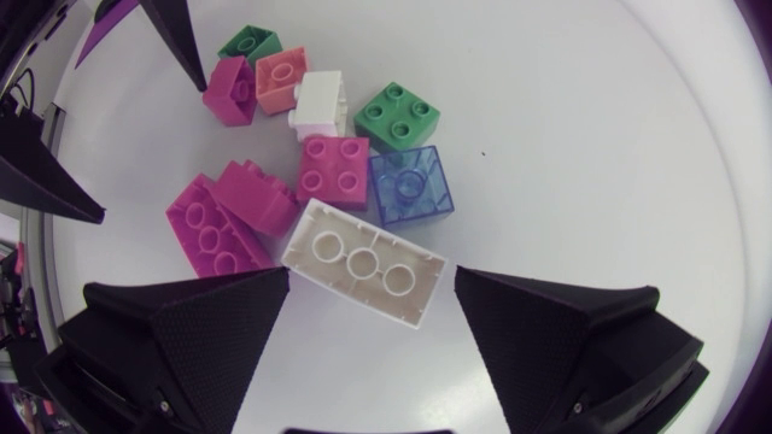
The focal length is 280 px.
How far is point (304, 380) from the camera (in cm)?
11.5
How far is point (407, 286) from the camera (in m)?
0.105
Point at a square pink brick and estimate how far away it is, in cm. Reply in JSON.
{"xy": [334, 169], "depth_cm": 11.9}
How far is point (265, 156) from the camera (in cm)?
14.6
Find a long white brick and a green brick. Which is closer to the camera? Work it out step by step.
Long white brick: at (362, 264), depth ≈ 10.7 cm
Green brick: at (399, 115), depth ≈ 13.0 cm
Comparison: 10.7 < 13.0
Closer to the camera: long white brick
